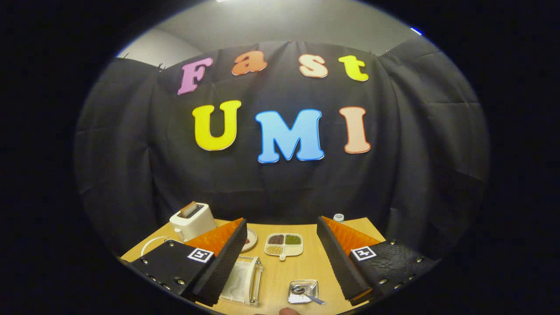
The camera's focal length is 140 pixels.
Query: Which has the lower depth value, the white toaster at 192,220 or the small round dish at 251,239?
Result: Closer: the white toaster
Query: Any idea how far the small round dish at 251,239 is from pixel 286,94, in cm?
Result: Around 80.3 cm.
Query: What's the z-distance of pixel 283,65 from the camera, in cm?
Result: It's about 62.7 cm away.
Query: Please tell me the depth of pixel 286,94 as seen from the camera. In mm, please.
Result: Pixel 286,94 sits about 658 mm away.
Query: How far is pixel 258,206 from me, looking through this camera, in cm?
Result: Somewhere near 75.5 cm.
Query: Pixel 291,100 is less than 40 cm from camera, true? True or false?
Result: False
